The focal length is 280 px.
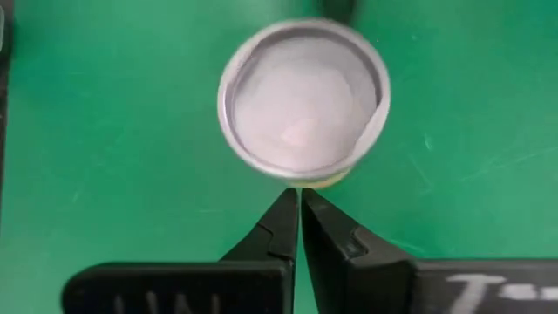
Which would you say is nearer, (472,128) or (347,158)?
(347,158)

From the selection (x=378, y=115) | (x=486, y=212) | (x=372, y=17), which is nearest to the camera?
(x=378, y=115)

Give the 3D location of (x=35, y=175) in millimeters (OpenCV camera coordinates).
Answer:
(-167, 14, 195)

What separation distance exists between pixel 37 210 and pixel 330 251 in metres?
0.211

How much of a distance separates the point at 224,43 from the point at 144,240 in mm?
138

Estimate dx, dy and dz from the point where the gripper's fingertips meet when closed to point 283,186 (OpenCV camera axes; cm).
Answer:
(-0.7, -0.1, 5.6)

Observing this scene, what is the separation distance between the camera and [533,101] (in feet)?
0.506

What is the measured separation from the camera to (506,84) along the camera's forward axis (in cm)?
15.9

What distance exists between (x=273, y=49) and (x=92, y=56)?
0.169 m

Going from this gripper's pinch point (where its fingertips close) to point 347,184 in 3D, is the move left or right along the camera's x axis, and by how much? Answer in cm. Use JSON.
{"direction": "right", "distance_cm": 2.9}

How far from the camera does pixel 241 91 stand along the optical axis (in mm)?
114

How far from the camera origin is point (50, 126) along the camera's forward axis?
20.1 cm

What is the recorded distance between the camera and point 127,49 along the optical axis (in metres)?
0.206

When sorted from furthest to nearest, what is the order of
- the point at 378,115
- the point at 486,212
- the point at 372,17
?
the point at 372,17, the point at 486,212, the point at 378,115

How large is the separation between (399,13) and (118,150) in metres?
0.203

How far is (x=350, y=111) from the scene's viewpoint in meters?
0.108

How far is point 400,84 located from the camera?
168 mm

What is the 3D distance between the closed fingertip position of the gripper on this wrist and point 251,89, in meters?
0.050

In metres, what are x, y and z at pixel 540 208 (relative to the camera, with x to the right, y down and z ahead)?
(0.133, 0.026, 0.142)

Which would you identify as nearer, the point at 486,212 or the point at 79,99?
the point at 486,212

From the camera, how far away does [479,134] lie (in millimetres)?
155

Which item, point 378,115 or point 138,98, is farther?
point 138,98

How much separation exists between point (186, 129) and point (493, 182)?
0.179 m

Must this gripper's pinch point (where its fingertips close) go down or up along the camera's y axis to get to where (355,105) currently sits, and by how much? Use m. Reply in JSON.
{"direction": "up", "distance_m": 0.038}

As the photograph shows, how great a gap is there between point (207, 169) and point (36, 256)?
12.6 centimetres

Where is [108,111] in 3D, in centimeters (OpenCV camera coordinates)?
(-11.8, -3.1, 19.7)

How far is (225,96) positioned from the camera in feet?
0.369
